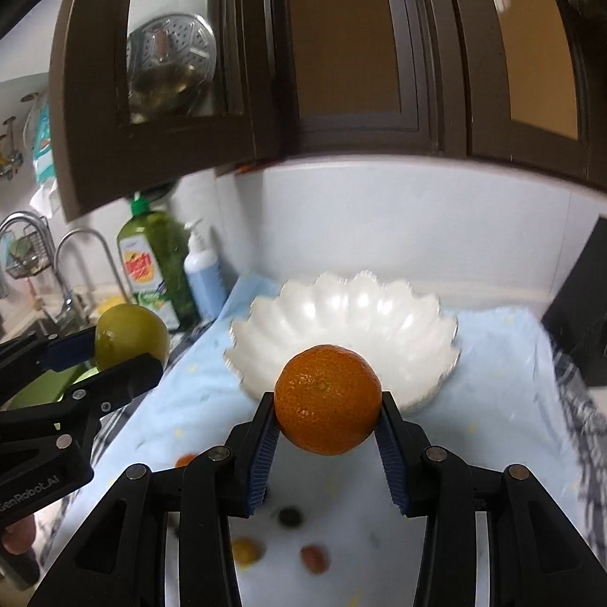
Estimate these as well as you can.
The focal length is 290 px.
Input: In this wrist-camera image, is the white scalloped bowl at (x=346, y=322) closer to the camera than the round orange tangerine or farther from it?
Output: farther
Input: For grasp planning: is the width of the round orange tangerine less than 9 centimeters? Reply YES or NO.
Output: YES
